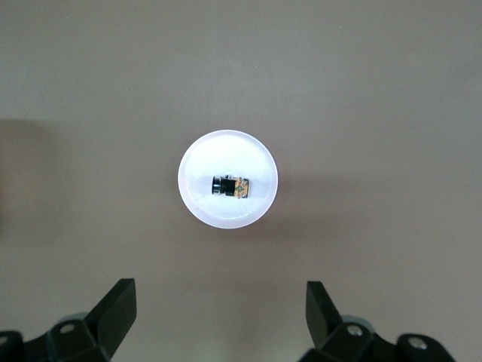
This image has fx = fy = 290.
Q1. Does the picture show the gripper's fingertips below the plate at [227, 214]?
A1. yes

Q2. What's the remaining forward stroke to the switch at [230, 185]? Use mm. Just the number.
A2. 366

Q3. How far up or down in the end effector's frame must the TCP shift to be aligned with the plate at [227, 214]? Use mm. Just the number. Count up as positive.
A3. -49

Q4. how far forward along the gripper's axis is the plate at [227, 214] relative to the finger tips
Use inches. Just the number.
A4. 15.6

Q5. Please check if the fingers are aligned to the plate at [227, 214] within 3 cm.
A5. no

